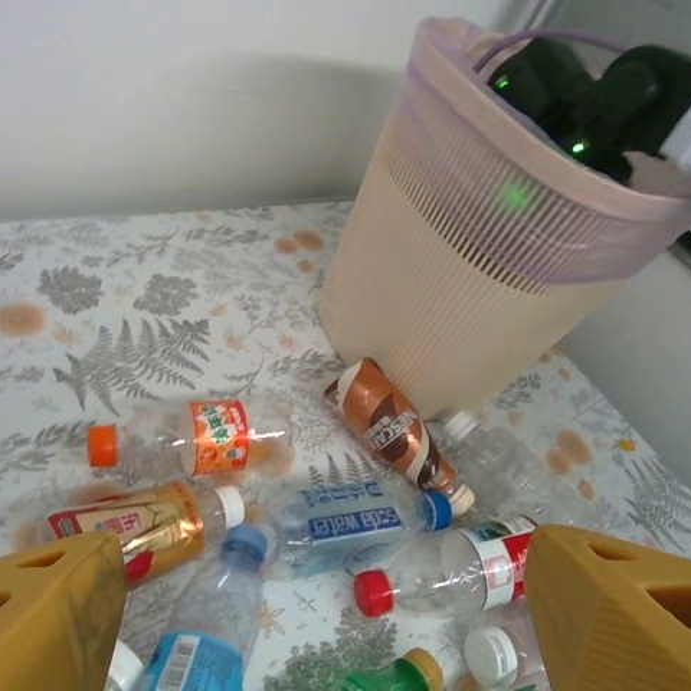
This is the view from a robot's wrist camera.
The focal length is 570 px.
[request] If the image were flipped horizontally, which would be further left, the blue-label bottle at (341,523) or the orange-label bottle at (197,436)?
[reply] the blue-label bottle
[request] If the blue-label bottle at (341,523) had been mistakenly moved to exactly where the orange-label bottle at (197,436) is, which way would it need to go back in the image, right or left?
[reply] right
